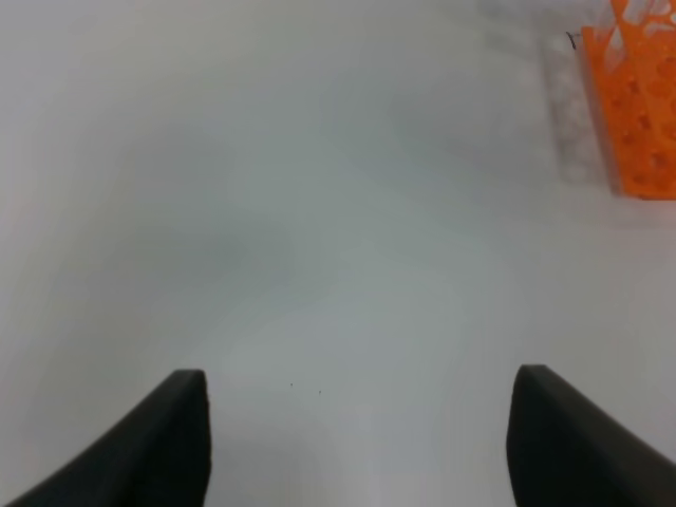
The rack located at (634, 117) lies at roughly 0.46 meters from the camera.
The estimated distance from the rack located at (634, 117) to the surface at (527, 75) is 0.09 meters.
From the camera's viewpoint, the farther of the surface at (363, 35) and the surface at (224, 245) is the surface at (363, 35).
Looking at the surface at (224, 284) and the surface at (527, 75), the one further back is the surface at (527, 75).
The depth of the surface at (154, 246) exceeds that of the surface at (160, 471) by 0.31 meters.
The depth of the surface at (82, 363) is 0.37 meters.
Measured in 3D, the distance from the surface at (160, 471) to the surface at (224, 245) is 0.32 meters.
